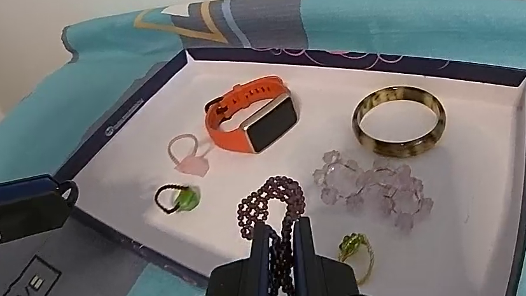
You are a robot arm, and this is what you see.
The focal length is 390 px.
the orange watch grip opening: 0.06 m
the orange watch z distance from camera: 0.26 m
